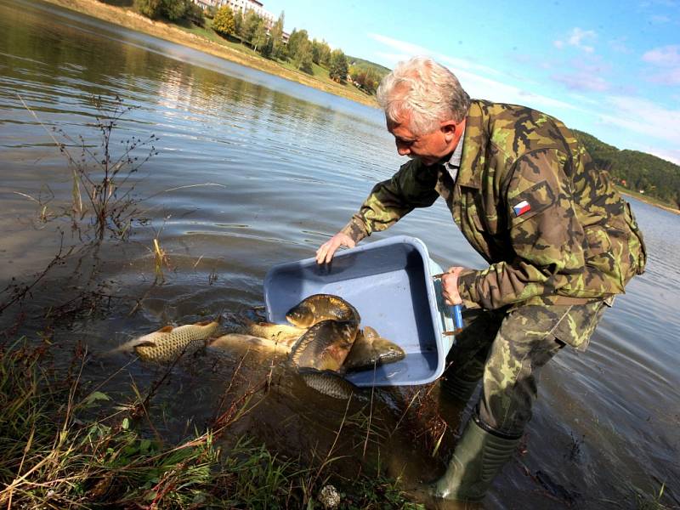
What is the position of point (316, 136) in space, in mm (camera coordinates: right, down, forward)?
(-1060, -5378, 20078)

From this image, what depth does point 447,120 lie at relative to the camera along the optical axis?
8.91 feet

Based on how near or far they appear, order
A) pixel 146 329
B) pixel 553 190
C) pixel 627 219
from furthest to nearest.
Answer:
pixel 146 329, pixel 627 219, pixel 553 190

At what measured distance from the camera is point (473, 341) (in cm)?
396

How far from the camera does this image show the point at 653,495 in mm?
3891

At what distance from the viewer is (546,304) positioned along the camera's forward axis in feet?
9.49

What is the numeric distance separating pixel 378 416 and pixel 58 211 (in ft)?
15.9

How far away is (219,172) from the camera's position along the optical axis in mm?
9805

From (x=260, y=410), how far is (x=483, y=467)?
5.52 feet

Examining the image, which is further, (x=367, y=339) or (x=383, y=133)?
(x=383, y=133)

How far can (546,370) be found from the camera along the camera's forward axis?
569 cm

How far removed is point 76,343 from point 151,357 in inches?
23.0

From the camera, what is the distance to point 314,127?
22828 millimetres

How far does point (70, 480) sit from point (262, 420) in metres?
1.57

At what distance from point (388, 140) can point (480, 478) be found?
2903 centimetres

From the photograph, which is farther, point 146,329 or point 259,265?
point 259,265

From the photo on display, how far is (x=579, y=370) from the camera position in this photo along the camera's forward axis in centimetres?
595

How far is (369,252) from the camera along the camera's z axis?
424cm

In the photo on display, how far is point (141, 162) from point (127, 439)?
7705mm

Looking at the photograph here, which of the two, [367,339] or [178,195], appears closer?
[367,339]

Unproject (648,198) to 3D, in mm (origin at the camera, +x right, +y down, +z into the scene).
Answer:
(42595, -7792, 61031)

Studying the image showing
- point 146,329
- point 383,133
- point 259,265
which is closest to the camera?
point 146,329

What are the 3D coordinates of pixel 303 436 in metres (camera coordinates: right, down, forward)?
(-0.28, 1.37, 3.35)
